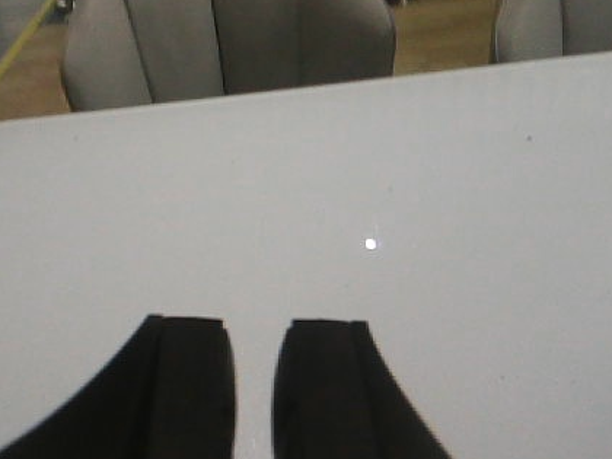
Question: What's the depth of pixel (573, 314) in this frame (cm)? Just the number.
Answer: 52.8

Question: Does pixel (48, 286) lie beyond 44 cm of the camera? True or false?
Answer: true

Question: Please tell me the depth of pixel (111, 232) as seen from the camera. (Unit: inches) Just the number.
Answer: 25.8

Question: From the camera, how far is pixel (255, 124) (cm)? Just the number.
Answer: 81.0

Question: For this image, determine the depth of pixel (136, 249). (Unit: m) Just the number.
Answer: 0.630

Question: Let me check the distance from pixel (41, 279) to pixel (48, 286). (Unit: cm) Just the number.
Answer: 1.4

